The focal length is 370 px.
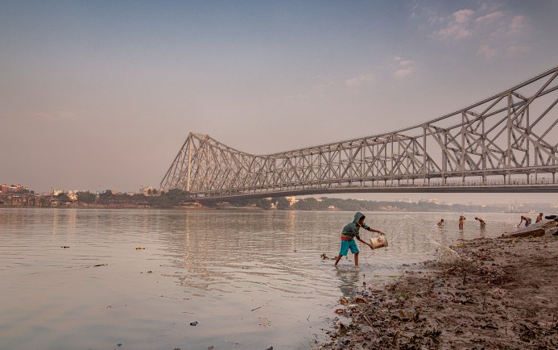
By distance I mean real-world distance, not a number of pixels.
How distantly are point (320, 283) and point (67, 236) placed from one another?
19.3m

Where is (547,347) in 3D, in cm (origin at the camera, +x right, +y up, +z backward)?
(318, -204, -440)

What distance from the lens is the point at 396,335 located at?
525 centimetres

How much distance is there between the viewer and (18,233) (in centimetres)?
2454

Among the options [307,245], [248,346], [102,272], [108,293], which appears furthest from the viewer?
[307,245]

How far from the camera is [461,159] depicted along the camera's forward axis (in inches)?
2943

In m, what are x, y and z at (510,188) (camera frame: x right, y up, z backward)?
(36.05, -2.15, -58.00)

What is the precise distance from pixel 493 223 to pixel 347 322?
55.3 metres

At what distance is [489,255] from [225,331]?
11464 mm

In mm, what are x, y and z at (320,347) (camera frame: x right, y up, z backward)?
(568, -2337, -5052)

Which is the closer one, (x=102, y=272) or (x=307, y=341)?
(x=307, y=341)

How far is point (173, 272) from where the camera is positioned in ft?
35.9

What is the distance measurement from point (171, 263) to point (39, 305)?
565 centimetres

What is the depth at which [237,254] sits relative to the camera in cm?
1544

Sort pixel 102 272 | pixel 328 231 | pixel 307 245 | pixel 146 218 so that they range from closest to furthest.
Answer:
pixel 102 272 < pixel 307 245 < pixel 328 231 < pixel 146 218

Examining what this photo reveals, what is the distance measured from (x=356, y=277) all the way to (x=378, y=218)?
219ft

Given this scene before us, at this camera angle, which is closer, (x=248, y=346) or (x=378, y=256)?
(x=248, y=346)

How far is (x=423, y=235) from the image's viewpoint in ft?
92.5

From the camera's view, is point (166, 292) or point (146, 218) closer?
point (166, 292)

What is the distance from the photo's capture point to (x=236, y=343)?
17.2 ft

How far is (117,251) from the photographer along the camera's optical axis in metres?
16.2

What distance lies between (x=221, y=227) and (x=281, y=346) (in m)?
32.0

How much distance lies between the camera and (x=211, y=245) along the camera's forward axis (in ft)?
61.8
